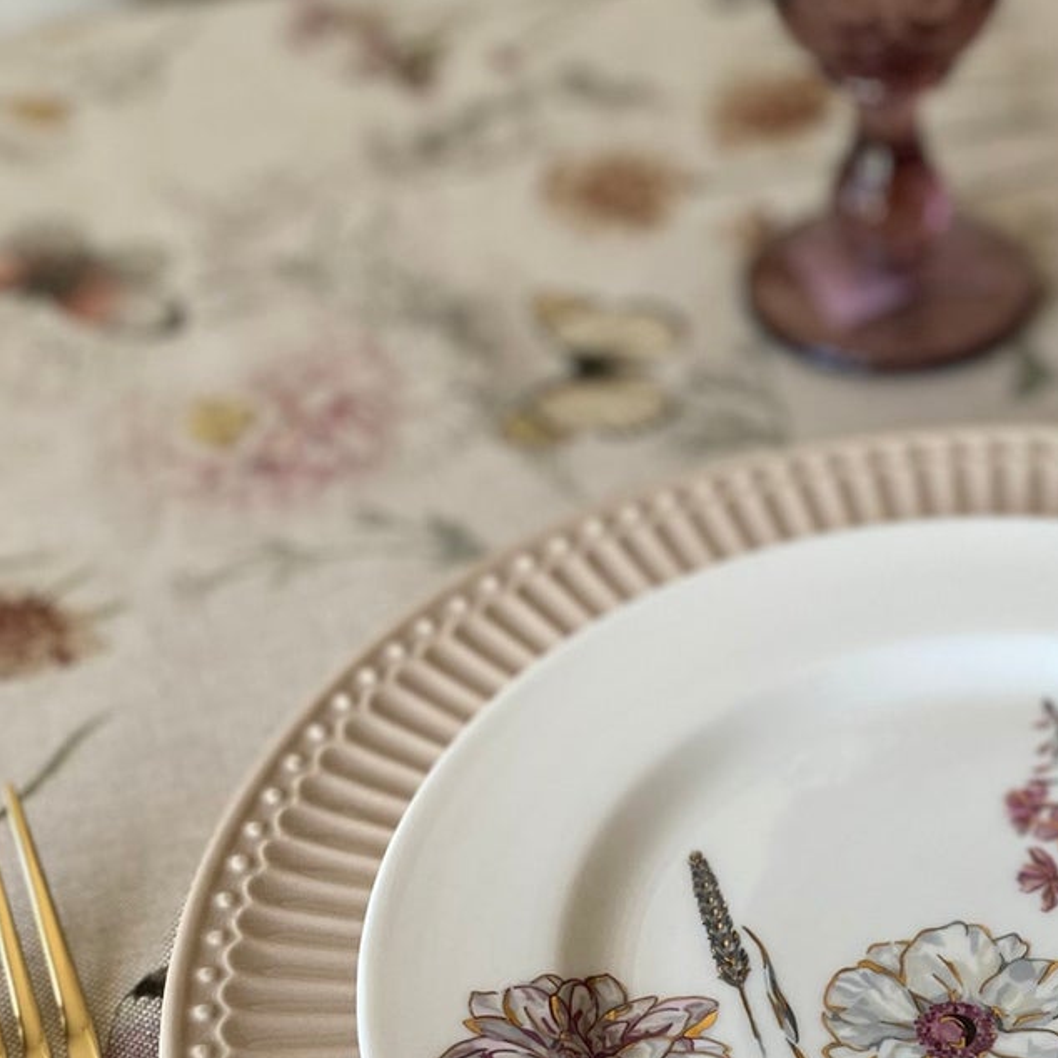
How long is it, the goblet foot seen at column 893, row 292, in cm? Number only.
6.5

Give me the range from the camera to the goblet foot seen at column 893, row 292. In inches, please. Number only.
27.0

